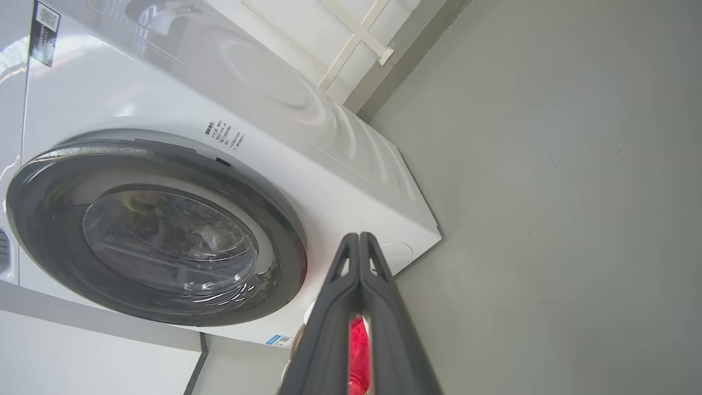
distance camera to the spot at pixel (230, 128): 35.5 cm
nearer item, the spot at pixel (574, 124) vs the spot at pixel (155, 361): The spot at pixel (574, 124)
depth at the spot at pixel (496, 23): 74.3 cm
